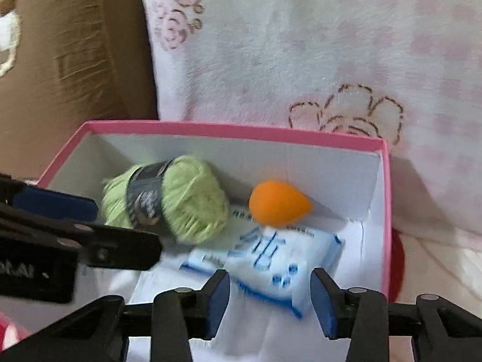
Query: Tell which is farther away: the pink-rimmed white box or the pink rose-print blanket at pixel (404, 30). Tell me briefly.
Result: The pink-rimmed white box, it's more distant.
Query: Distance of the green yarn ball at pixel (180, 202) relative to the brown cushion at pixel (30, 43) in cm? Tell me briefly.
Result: Looks like 24.3 centimetres.
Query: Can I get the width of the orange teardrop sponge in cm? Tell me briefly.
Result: It's about 4.9 centimetres across.
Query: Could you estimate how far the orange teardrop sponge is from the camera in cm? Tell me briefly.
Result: It's 28.2 centimetres away.
